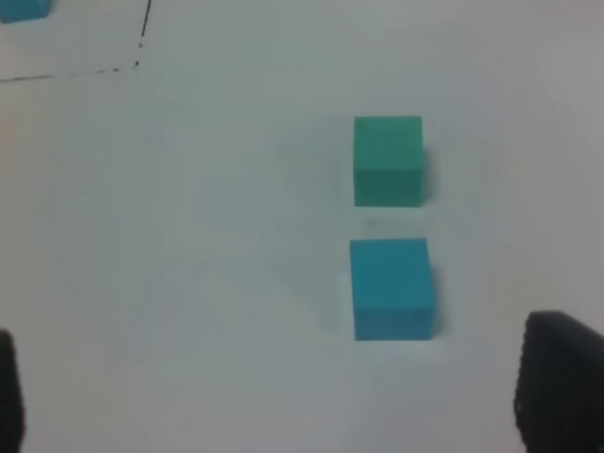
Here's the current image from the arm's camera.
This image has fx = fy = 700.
Turn the image upside down: which of the loose sky-blue cube near (392,289) or the loose teal-green cube near (390,161) would now appear lower?

The loose teal-green cube

Gripper's leading side when heading for the loose teal-green cube near (390,161), camera view: right or left?

Right

